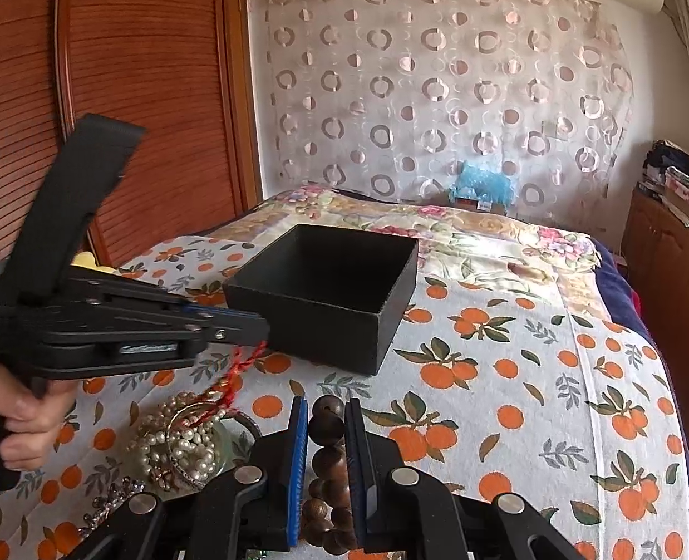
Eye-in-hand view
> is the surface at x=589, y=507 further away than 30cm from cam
No.
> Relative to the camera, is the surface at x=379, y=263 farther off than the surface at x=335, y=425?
Yes.
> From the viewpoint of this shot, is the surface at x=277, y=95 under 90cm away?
No.
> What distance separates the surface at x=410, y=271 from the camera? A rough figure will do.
29cm.
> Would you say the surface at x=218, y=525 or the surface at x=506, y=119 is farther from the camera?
The surface at x=506, y=119.
